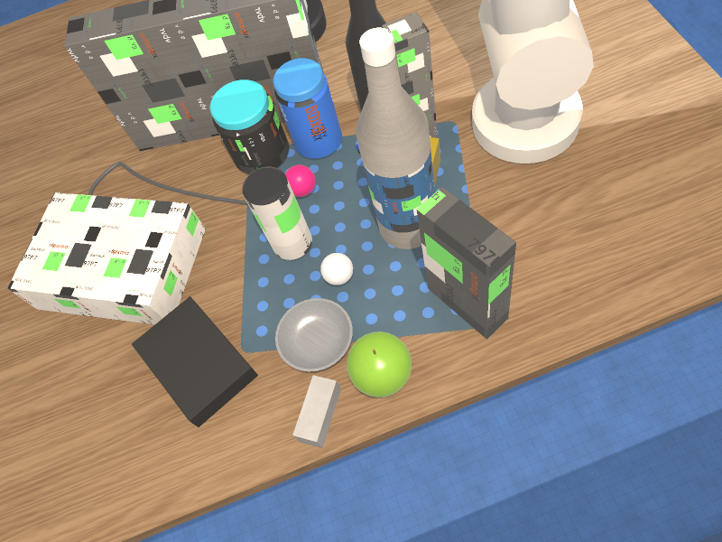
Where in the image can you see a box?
[194,361]

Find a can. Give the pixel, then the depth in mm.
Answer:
(277, 212), 727 mm

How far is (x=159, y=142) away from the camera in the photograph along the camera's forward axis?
0.94 m

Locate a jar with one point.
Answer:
[308, 107]

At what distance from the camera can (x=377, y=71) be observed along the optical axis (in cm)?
57.4

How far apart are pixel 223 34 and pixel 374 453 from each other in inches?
34.58

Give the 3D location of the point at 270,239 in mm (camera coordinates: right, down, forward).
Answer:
(-111, -38, 783)

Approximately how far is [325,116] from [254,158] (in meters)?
0.11

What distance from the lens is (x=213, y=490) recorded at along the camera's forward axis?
697mm

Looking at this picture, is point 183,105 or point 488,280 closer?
point 488,280

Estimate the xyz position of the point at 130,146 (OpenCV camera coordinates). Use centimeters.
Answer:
(-34.9, -18.8, 96.5)

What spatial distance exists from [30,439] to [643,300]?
0.74 meters

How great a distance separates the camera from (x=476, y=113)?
84.5cm

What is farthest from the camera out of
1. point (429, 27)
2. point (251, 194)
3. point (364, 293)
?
point (429, 27)

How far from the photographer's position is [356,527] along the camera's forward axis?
1.26 m

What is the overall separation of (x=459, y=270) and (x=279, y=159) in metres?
0.36

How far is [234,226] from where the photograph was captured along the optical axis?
86.3 cm

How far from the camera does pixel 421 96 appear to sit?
0.79 metres

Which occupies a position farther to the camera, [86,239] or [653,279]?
[86,239]

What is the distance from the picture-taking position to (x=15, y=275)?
2.627ft
